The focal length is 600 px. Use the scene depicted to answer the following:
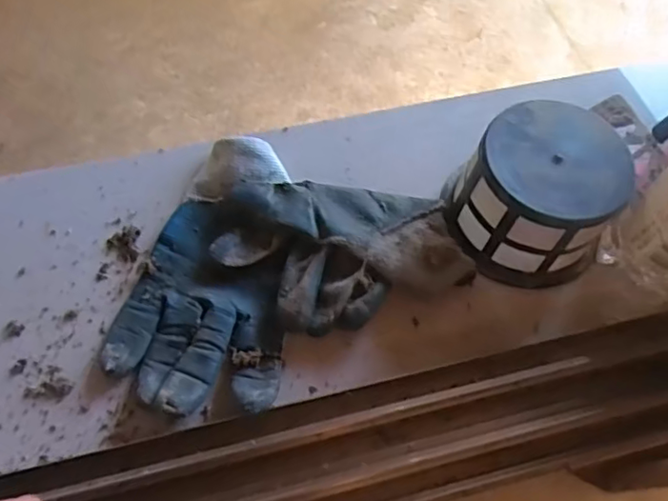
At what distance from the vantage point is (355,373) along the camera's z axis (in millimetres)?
373

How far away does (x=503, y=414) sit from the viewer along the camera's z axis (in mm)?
355

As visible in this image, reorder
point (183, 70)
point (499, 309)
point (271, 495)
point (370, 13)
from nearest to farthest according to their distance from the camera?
1. point (271, 495)
2. point (499, 309)
3. point (183, 70)
4. point (370, 13)

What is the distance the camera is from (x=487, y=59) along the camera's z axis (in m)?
1.901

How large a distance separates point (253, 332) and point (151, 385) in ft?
0.222

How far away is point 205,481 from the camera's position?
12.74 inches

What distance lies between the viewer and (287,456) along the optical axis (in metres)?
0.332

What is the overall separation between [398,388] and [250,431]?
0.294ft

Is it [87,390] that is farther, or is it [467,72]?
[467,72]

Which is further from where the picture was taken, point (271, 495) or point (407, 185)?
point (407, 185)

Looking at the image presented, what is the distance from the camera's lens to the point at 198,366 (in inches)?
13.87

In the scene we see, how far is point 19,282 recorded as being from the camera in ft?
1.247

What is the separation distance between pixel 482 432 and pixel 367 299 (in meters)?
0.101

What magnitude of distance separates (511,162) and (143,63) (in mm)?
1646

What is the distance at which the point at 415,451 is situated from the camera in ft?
1.084

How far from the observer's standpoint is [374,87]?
1815 millimetres

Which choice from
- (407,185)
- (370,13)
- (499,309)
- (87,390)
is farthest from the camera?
(370,13)

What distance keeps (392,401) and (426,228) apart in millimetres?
121

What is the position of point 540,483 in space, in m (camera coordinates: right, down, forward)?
(0.413, 0.466, 1.225)

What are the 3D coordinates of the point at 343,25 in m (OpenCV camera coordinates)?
(0.030, -0.717, 1.919)

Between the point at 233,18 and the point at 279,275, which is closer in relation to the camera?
the point at 279,275

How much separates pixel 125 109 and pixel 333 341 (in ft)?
4.964

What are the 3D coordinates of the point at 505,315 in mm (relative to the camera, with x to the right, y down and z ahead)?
(112, 43, 398)
